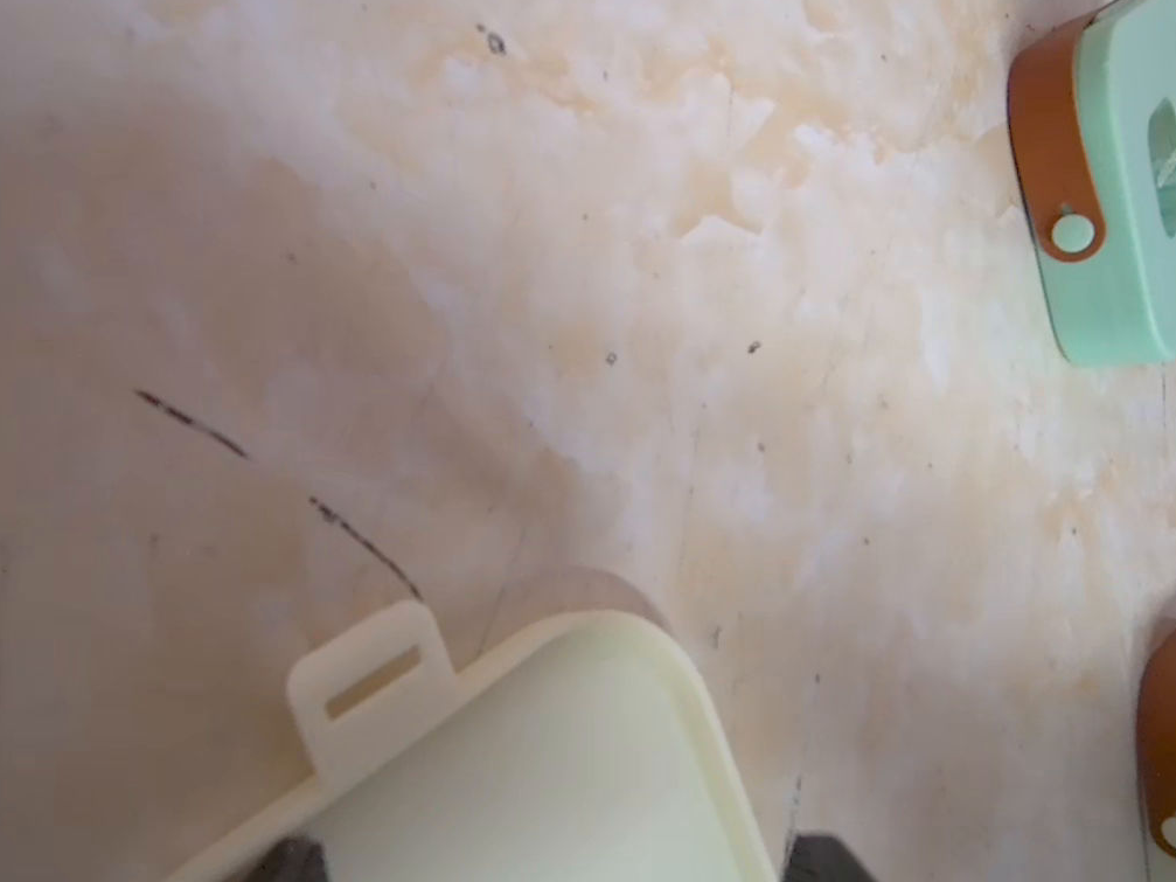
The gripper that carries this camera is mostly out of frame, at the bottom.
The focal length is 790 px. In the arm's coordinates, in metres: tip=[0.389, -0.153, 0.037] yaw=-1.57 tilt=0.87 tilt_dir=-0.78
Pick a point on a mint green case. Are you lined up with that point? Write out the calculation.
Mint green case: at (1127, 299)
Going straight down, the gripper lands at: (454, 828)
Error right in the image: about 0.228 m
Error up in the image: about 0.105 m
Image right, in the arm's axes = (cos(yaw), sin(yaw)) = (cos(-1.57), sin(-1.57)) = (0.001, -1.000)
Image up, in the arm's axes = (-sin(yaw), cos(yaw)) = (1.000, 0.001)
Move = error right * image right + error up * image up = 0.228 * (0.001, -1.000) + 0.105 * (1.000, 0.001) = (0.105, -0.228) m
Target = tip + move = (0.389, -0.153) + (0.105, -0.228) = (0.494, -0.381) m
Distance to move = sqrt(0.105^2 + (-0.228)^2) = 0.251 m
Lined up (within 0.02 m)? 0.251 >= 0.02, so no
